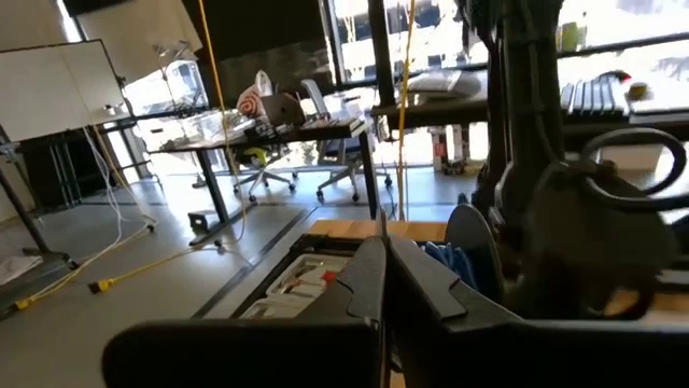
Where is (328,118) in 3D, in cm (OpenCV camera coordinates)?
(-11.3, -47.9, 210.6)

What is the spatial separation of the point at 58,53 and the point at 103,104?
549mm

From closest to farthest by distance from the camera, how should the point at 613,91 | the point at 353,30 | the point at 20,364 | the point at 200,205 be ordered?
the point at 613,91
the point at 20,364
the point at 353,30
the point at 200,205

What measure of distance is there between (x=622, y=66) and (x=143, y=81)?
4.33 m

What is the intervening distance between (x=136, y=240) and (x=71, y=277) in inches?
20.75

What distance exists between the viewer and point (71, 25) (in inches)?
139.59

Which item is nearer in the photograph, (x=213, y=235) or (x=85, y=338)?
(x=85, y=338)

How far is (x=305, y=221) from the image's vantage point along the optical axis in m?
2.82

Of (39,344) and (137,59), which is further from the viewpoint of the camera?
(137,59)

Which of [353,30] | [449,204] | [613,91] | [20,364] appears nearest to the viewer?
[613,91]

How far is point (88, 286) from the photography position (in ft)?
7.59

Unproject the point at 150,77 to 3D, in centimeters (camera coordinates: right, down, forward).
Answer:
(-204.0, -124.2, 356.6)

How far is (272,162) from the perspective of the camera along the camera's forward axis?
3478 mm

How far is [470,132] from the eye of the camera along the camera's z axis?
10.499 ft

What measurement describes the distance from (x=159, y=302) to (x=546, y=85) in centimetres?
231.0

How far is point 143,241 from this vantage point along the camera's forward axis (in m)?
2.93

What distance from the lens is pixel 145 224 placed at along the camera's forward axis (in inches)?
126.75

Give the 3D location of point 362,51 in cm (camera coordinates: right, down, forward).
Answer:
(12.6, -125.3, 298.0)

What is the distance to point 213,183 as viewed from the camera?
2853 mm

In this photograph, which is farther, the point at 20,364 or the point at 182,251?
the point at 182,251

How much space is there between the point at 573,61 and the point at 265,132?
243.7 centimetres

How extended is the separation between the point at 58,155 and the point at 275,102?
9.722ft

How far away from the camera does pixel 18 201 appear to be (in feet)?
8.65
